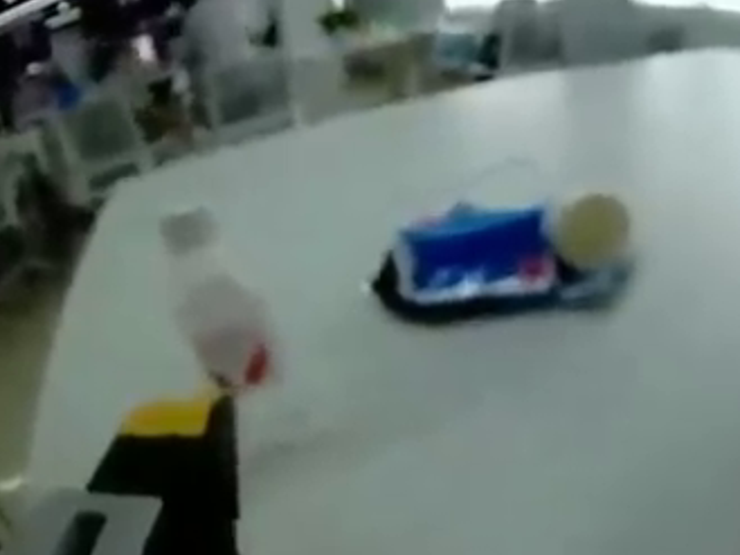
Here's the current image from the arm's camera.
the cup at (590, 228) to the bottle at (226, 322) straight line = 30 cm
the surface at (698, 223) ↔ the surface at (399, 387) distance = 39 cm
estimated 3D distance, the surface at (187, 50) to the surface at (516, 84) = 198 cm
